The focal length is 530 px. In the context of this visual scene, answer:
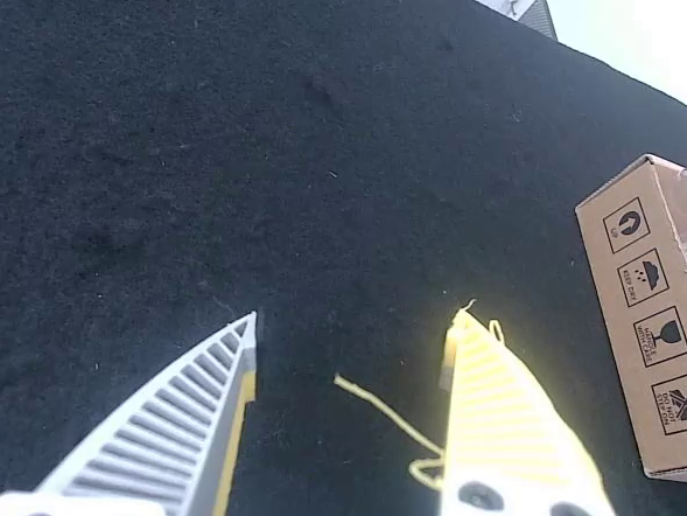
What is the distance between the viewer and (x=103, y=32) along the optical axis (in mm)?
242

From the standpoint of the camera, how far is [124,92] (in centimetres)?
23.1

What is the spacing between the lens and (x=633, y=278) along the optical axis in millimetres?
281

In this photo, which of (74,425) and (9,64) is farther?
(9,64)

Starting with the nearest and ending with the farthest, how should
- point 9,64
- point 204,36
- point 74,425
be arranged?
point 74,425
point 9,64
point 204,36

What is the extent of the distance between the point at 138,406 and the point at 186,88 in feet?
0.619

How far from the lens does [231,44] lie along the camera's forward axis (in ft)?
0.895

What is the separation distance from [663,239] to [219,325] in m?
0.217

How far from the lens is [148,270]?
0.198 metres

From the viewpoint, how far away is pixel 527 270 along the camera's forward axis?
28.5 cm

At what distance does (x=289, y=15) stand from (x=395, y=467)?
24.6 cm

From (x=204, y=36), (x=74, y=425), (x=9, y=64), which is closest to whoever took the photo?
(x=74, y=425)

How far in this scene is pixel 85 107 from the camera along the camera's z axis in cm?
21.9

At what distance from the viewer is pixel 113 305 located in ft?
0.613

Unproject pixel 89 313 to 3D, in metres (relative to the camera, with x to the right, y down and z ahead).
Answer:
(-0.089, 0.019, 0.182)

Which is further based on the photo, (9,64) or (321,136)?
(321,136)

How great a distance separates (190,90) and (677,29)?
39.24 inches

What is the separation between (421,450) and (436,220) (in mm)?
116

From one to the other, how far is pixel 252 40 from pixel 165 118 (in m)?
0.078

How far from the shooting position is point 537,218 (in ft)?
1.014

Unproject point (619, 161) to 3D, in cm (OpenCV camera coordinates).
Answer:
(19.0, -6.6, 37.5)

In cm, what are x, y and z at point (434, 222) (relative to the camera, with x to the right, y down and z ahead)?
(4.6, -1.8, 27.3)

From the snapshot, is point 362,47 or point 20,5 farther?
point 362,47
